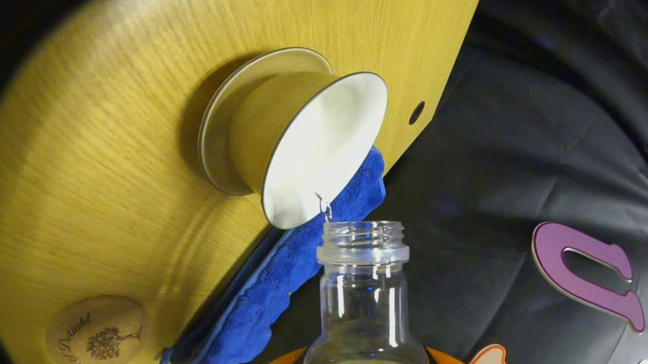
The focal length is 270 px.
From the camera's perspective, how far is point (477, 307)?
400 mm

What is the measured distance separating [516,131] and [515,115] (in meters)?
0.056

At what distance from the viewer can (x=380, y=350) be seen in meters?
0.089

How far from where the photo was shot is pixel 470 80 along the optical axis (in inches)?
23.80

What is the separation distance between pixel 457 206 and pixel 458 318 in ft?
0.898

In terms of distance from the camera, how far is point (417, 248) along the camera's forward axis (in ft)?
1.691

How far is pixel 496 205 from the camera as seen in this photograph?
48.6cm

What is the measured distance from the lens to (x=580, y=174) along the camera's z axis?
1.389ft

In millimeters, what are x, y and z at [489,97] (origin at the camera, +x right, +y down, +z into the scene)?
(412, -278, 572)

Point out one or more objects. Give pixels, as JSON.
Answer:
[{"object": "blue cloth", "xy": [279, 282]}, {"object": "cork coaster", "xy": [96, 335]}, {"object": "teacup", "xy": [304, 145]}]

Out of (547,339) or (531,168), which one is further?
(531,168)

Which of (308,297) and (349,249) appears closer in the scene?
(349,249)

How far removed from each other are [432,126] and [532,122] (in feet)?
0.912

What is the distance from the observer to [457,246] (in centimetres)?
48.6

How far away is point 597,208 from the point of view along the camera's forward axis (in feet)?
1.234

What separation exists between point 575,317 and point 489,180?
16.01 inches

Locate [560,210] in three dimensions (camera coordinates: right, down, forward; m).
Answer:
(0.524, 0.043, 0.420)
